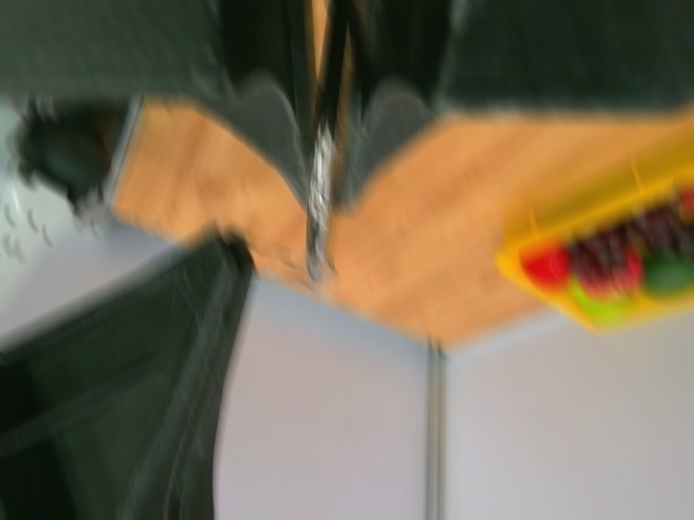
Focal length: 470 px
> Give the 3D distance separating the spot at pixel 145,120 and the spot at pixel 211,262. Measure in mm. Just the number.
518
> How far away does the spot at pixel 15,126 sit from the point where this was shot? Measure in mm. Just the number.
582
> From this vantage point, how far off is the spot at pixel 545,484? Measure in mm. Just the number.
740
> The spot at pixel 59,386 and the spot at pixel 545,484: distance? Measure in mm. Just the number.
792
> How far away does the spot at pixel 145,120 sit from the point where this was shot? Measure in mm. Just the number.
557
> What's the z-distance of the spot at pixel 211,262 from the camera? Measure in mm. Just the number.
116
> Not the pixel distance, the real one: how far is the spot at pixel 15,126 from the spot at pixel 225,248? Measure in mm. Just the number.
637
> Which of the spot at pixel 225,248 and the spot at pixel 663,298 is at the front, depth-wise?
spot at pixel 225,248
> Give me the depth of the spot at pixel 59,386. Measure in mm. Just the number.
124
